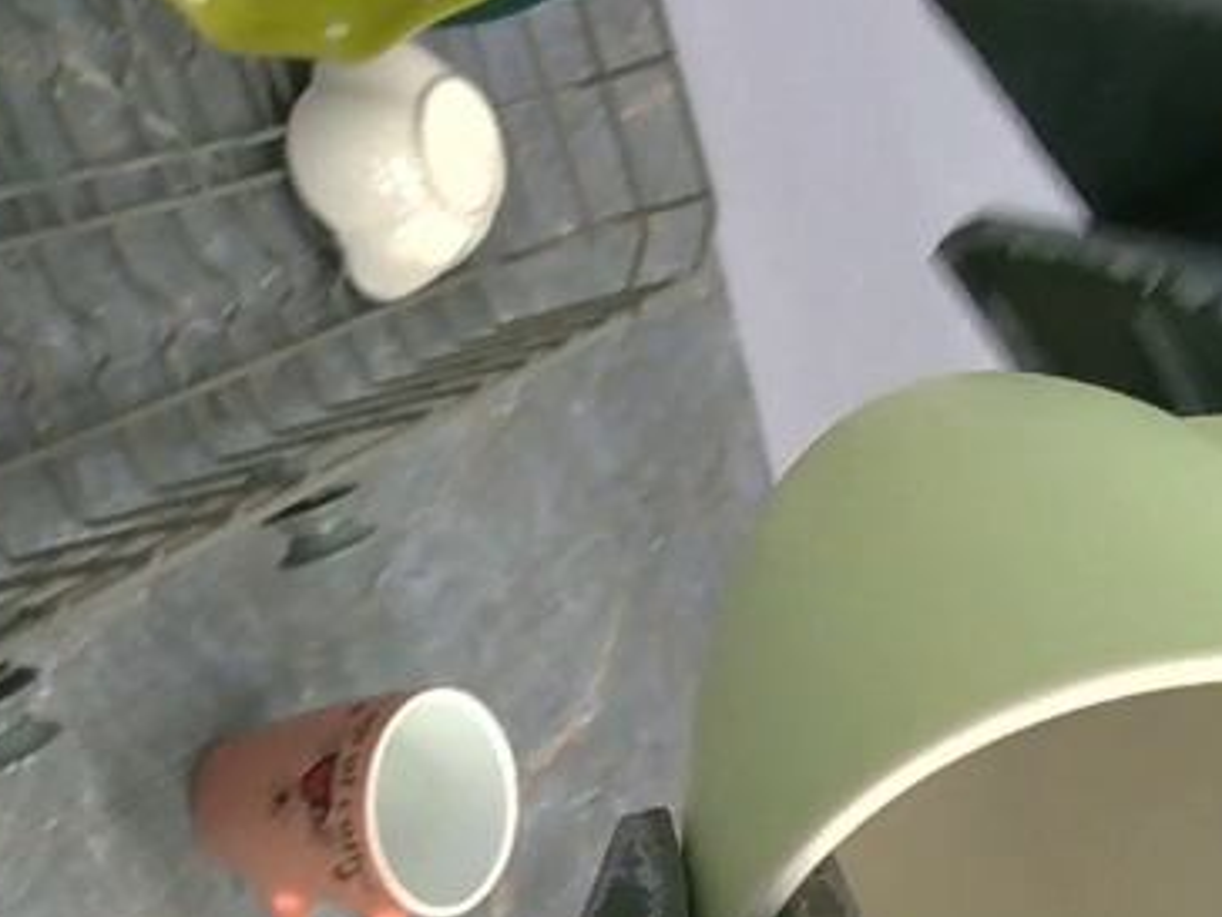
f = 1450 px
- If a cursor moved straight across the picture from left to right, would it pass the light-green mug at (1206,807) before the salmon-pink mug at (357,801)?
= no
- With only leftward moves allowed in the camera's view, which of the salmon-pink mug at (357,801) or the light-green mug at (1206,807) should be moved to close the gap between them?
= the light-green mug
